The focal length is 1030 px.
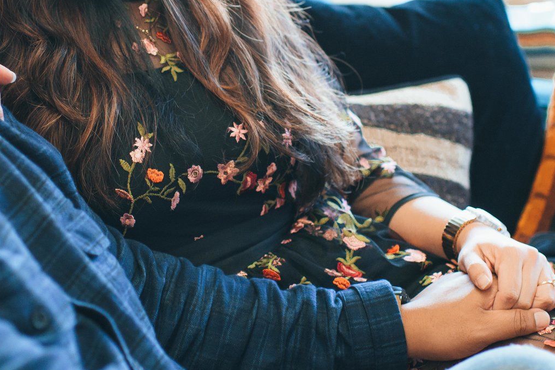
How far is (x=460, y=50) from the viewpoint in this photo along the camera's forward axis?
5.71ft

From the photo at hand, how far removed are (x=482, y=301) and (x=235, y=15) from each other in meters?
0.52

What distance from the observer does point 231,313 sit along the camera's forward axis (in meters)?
1.10

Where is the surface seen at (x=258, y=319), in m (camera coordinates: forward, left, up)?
(1.11, 0.02, -0.14)

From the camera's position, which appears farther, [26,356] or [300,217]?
[300,217]

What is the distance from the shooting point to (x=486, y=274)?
3.86 feet

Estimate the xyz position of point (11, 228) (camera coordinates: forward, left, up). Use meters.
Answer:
(0.80, 0.21, -0.03)

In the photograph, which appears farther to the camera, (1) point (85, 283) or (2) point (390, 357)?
(2) point (390, 357)

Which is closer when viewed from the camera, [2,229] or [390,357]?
[2,229]

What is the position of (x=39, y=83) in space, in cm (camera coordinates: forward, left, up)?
(124, 29, 12)

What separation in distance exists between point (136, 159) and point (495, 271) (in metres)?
0.44

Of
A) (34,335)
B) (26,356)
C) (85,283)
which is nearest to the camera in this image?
(26,356)

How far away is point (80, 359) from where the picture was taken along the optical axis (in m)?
0.82

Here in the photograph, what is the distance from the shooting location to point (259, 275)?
1271mm

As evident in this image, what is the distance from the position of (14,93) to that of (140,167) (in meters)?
0.18

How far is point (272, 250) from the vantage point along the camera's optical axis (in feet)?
4.35

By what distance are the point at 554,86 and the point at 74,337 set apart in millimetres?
1245

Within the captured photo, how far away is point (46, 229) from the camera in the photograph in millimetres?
881

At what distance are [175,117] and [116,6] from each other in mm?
187

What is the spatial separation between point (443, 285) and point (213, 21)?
455 mm

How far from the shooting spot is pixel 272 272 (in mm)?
1279

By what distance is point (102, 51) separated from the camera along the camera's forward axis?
50.5 inches

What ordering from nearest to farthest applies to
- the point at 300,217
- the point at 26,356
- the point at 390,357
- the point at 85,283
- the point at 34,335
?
the point at 26,356 < the point at 34,335 < the point at 85,283 < the point at 390,357 < the point at 300,217
